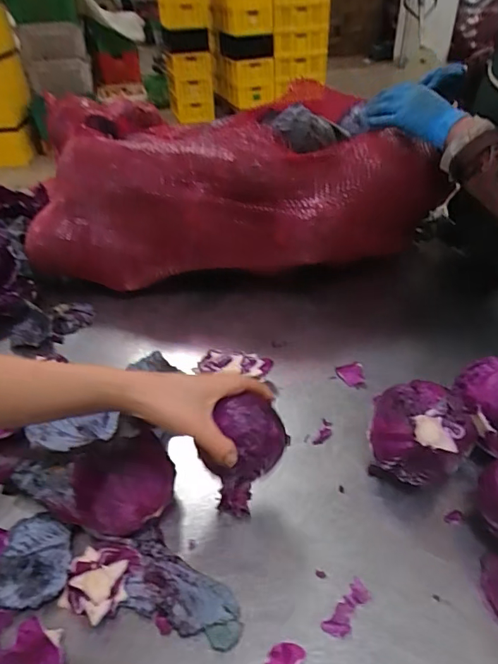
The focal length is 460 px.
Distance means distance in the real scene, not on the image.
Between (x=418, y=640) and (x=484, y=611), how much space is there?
0.239ft

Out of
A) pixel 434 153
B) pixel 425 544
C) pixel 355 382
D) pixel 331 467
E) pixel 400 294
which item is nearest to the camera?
pixel 425 544

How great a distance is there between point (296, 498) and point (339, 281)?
1.662ft

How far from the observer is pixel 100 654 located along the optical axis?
1.360ft

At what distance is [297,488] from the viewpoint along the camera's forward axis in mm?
542

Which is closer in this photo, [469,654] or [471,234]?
[469,654]

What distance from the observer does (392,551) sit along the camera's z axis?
0.477 metres

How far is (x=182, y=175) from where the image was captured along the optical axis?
743mm

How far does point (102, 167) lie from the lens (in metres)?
0.759

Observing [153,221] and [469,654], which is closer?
[469,654]

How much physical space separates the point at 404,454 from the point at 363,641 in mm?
177

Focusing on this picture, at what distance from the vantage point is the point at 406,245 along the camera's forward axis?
978 millimetres

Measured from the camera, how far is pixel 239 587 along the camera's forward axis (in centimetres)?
45.2

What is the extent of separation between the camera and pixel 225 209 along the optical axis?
0.735 metres

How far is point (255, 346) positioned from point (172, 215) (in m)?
0.254

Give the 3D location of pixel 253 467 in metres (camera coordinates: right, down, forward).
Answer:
(0.004, 0.127, 0.430)

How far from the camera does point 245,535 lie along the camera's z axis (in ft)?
1.639

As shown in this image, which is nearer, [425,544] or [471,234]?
[425,544]

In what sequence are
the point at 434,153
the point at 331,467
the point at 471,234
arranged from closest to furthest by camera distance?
the point at 331,467 → the point at 434,153 → the point at 471,234

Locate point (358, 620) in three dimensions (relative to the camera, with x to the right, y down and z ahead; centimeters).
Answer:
(10.2, 26.9, 42.7)

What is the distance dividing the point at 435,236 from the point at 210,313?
56.3 centimetres

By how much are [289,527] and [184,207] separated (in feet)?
1.641

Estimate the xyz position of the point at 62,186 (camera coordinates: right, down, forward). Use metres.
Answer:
(-0.322, -0.252, 0.791)
